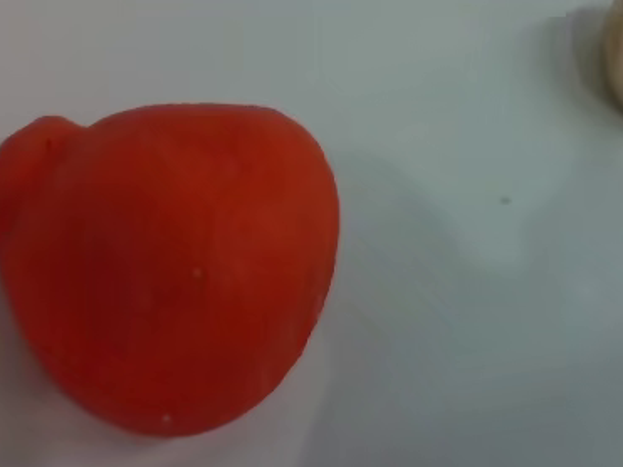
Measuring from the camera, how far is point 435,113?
0.333 m

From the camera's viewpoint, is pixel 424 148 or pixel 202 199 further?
pixel 424 148

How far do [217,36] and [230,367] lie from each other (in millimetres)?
129

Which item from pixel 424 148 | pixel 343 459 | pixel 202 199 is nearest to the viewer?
pixel 202 199

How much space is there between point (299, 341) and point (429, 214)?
0.271ft

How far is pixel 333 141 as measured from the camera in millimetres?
315

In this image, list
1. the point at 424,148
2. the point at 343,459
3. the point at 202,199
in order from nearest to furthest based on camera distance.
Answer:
the point at 202,199
the point at 343,459
the point at 424,148

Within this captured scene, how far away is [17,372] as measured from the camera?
0.254 m

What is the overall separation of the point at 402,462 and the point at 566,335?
7.1 centimetres

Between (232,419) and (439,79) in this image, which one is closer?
(232,419)

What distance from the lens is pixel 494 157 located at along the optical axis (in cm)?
33.3

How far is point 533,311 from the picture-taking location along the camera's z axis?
312mm

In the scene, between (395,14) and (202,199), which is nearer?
(202,199)

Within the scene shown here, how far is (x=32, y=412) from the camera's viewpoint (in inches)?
9.90

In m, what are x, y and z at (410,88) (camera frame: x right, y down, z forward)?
(0.032, -0.048, 0.334)

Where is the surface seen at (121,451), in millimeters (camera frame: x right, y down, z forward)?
(-46, 53, 254)

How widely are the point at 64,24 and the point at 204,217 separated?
0.113 m

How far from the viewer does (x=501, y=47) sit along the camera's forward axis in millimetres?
355

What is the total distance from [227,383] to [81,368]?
0.105ft

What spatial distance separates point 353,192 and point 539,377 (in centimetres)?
7.8

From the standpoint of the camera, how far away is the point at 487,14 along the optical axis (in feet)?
1.179

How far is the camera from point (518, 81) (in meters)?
0.351

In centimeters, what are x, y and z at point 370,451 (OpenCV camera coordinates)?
(1.6, 5.8, 27.6)
